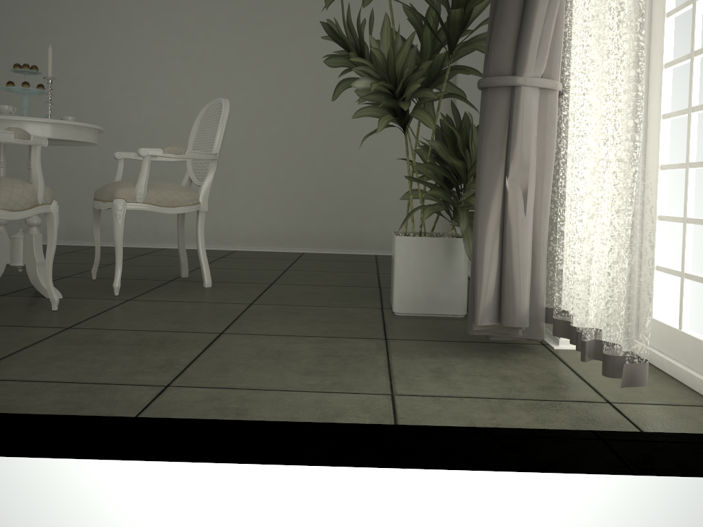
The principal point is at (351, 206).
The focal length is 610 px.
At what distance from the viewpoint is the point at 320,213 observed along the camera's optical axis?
17.2ft

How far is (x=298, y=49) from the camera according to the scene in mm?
5201

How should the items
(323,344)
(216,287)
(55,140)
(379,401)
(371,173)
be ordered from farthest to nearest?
(371,173)
(216,287)
(55,140)
(323,344)
(379,401)

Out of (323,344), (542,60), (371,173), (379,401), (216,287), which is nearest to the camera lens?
(379,401)

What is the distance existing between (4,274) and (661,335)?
3.41 metres

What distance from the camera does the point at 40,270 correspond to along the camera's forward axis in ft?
9.50

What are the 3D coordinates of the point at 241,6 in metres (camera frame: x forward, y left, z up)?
(5.20, 0.95, 1.72)

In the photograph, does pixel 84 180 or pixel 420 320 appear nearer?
pixel 420 320

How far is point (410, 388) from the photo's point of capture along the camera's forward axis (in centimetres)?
170

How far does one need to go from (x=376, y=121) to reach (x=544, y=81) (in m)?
3.23

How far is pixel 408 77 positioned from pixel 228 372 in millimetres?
1385

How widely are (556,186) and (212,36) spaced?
3.90 m

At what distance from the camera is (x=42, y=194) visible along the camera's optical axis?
2463 millimetres

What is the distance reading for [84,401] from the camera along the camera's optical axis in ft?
5.01

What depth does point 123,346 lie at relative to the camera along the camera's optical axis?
2060mm

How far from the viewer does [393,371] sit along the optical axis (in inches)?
73.2

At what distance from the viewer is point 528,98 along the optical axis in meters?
2.00

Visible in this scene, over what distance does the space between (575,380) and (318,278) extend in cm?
209

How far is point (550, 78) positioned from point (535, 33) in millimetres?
211

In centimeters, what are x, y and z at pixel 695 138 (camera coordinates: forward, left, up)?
(185, -105, 21)

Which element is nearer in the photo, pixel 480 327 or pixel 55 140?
pixel 480 327

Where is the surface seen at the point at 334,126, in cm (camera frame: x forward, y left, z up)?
(521, 14, 68)

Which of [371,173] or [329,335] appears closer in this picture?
[329,335]
